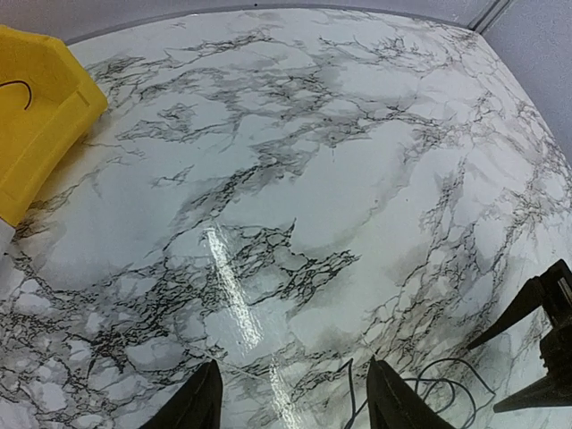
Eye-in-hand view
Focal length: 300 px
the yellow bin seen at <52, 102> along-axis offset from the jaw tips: 16.2 centimetres
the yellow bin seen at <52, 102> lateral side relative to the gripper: Left
